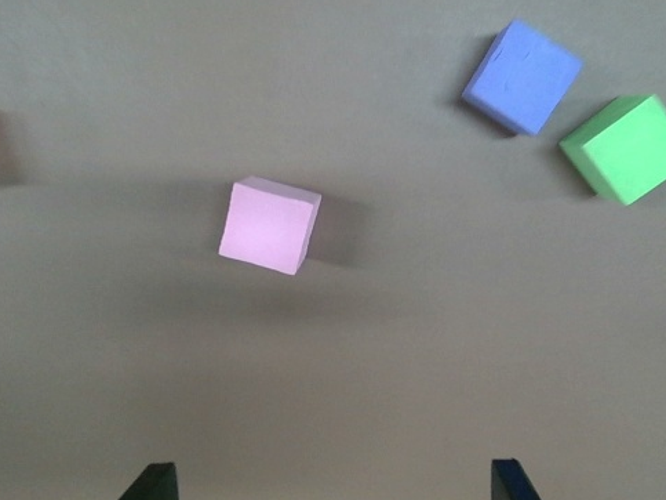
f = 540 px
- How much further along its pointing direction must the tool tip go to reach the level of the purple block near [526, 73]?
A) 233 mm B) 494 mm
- A)
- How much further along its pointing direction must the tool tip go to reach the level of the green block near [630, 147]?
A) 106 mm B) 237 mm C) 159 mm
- B)
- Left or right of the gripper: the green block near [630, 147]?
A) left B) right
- B)
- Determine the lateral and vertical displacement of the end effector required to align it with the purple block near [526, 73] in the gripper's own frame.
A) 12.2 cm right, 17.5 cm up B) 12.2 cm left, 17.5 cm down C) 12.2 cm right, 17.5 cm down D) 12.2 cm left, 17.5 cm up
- A)
